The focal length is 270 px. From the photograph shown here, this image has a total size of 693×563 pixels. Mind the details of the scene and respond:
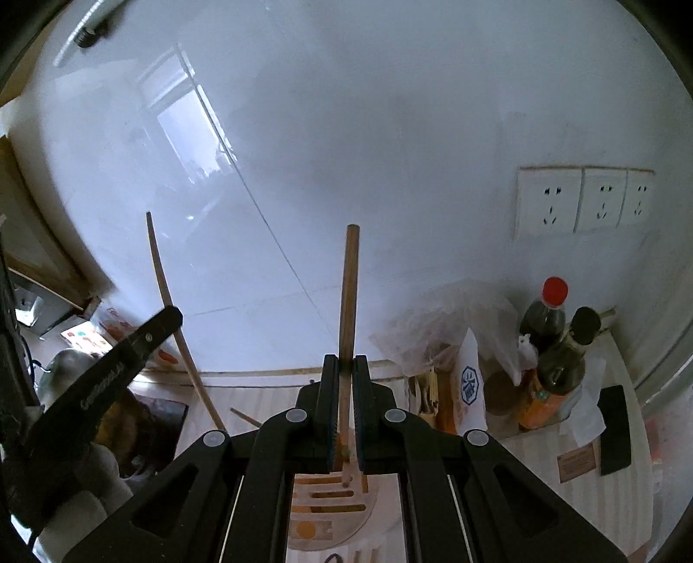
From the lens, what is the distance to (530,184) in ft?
0.67

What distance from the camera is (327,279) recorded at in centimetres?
32.2

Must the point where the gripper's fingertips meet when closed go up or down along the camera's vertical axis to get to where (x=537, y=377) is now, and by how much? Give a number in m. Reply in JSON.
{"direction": "down", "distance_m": 0.061}

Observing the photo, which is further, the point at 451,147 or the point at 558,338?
the point at 558,338

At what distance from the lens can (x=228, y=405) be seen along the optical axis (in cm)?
52.8

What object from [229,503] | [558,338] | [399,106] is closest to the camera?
[229,503]

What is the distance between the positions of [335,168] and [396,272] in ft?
0.45

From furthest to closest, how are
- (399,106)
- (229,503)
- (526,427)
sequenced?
(526,427) > (399,106) > (229,503)

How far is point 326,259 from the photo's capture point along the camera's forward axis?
300 millimetres

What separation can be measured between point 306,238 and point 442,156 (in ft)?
0.53

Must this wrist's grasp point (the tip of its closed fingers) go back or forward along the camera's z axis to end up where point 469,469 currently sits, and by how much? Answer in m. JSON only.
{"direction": "back", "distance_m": 0.072}

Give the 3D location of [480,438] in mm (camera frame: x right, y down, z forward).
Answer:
(41, 43, 65)

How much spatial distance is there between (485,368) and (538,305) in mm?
108

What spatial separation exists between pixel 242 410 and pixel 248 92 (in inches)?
22.09

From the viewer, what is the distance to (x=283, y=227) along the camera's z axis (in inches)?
10.74

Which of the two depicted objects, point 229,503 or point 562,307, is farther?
point 562,307

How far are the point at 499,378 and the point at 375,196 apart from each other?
0.26 metres

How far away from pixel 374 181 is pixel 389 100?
78 millimetres

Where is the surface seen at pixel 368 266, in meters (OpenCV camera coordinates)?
(0.026, -0.031, 0.303)

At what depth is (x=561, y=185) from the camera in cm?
19.4

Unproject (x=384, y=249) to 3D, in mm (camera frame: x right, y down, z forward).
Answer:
(42, -48, 284)

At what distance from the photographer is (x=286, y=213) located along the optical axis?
260 mm

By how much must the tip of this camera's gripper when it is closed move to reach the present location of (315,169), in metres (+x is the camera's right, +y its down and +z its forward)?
(-0.029, -0.151, 0.095)

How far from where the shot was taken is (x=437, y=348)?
320mm

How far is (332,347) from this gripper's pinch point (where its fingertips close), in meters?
0.30

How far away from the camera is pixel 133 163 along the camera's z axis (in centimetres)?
20.7

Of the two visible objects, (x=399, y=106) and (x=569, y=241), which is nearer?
(x=399, y=106)
